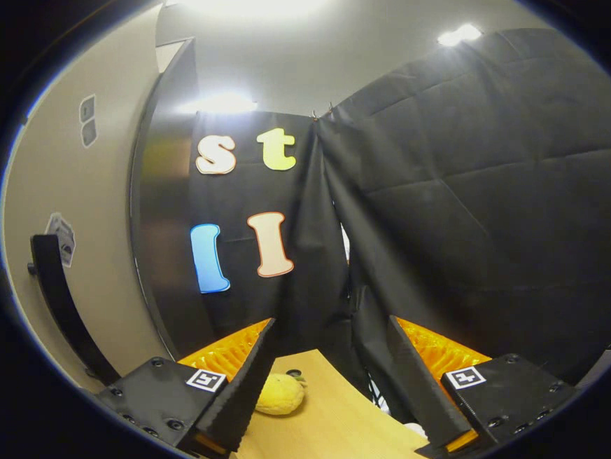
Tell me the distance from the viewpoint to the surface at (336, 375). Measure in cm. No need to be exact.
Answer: It's roughly 59 cm from the lens.
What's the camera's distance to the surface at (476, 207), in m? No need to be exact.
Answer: That's 0.43 m.
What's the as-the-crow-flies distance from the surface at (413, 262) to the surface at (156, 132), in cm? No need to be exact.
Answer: About 76 cm.
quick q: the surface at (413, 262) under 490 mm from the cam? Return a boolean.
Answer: False
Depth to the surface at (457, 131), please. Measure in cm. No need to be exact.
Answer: It's roughly 45 cm from the lens.
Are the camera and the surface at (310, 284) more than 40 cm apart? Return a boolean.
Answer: True
